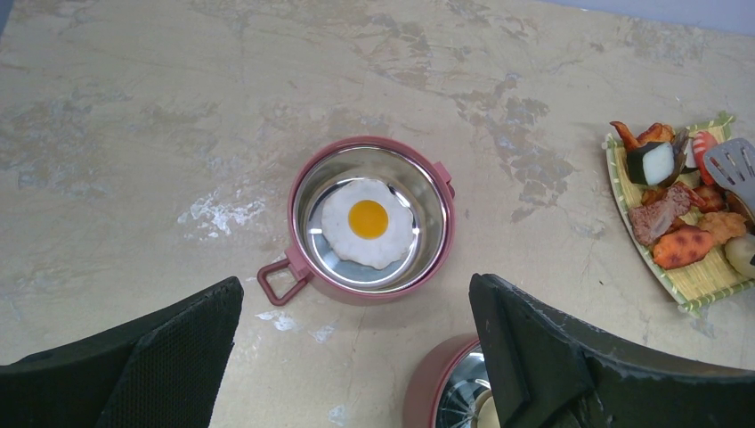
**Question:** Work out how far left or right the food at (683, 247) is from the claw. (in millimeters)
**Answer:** 336 millimeters right, more or less.

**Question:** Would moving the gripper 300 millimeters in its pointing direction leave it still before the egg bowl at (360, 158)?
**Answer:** no

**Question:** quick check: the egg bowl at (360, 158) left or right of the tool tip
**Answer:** I'm going with left.

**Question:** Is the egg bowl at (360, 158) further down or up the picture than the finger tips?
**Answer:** The egg bowl at (360, 158) is further up in the picture.

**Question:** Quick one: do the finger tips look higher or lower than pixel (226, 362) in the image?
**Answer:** In the image, the finger tips appear higher than pixel (226, 362).

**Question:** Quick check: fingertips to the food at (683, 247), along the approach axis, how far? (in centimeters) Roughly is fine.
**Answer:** 17 centimeters more.

